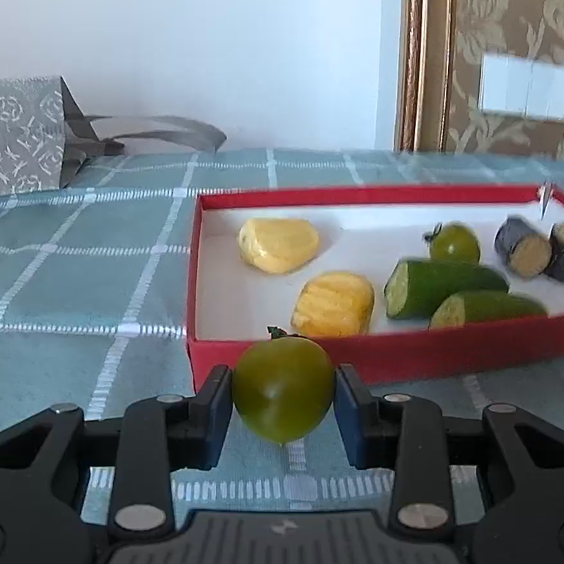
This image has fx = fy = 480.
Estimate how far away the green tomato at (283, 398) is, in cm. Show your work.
True span ≈ 3.4 cm
Opposite edges: (283, 335), (283, 445)
Span in the image = 445 − 335 = 110 px
Depth = focal length × true span ÷ span in the image = 480 × 3.4 ÷ 110 = 14.8 cm
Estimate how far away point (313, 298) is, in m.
0.248
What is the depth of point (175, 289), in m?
0.299
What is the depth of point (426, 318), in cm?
26.0
